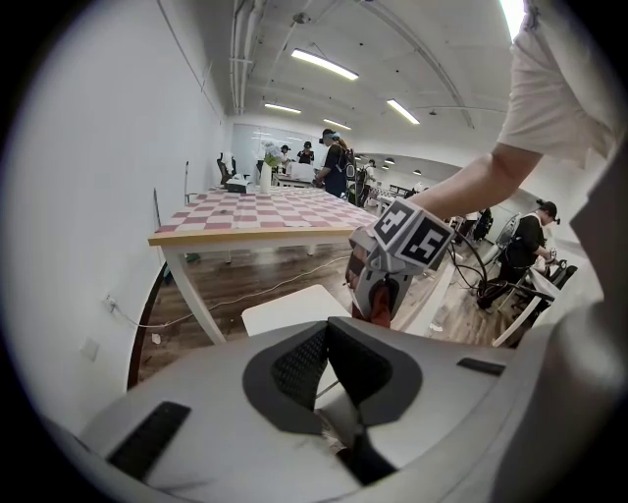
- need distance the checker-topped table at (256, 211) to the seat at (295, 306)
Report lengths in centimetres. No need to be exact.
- 41 centimetres
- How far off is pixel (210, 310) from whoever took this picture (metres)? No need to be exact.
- 0.83 metres
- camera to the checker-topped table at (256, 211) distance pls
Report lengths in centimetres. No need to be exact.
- 55 centimetres
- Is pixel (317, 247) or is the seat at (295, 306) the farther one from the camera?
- pixel (317, 247)
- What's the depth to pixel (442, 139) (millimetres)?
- 2536 millimetres
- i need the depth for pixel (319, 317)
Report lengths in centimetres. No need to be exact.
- 55 centimetres
